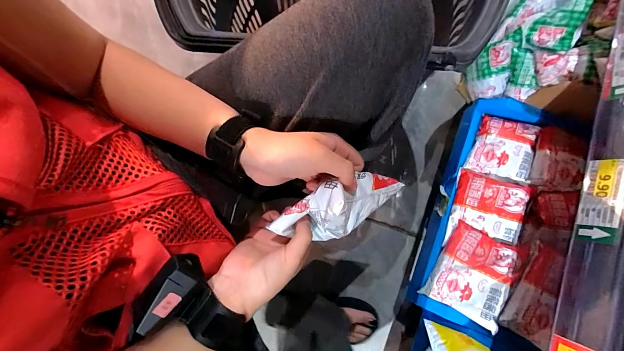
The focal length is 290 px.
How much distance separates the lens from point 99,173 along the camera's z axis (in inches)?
10.55

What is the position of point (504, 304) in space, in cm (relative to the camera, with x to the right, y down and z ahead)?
(28.8, 19.2, 43.4)

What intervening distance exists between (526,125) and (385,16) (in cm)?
45.4

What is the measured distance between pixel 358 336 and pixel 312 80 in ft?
1.88

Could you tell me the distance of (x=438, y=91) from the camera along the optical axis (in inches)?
31.28

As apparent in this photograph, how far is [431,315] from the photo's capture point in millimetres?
470

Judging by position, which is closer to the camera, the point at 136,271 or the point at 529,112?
the point at 136,271

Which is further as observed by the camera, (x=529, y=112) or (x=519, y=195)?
(x=529, y=112)

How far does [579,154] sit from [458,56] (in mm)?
288

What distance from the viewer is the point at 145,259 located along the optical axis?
26.0 centimetres

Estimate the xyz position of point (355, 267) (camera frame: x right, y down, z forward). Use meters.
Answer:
(0.106, 0.224, 0.707)

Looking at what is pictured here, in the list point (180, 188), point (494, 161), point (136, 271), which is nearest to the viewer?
point (136, 271)

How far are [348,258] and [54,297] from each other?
0.59m

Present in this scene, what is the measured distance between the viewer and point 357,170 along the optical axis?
282 millimetres

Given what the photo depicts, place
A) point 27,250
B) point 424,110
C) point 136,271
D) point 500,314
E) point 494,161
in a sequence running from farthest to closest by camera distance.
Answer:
point 424,110 > point 494,161 > point 500,314 > point 136,271 > point 27,250

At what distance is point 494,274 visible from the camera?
1.478 feet

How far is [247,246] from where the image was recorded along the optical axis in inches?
12.13

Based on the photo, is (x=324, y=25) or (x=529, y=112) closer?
(x=324, y=25)

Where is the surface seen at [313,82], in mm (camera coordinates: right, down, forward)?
(2, -78, 245)

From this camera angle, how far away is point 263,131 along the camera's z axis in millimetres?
257

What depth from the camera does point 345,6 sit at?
0.726 feet

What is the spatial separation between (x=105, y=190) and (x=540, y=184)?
602mm

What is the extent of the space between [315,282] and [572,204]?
51.5 cm
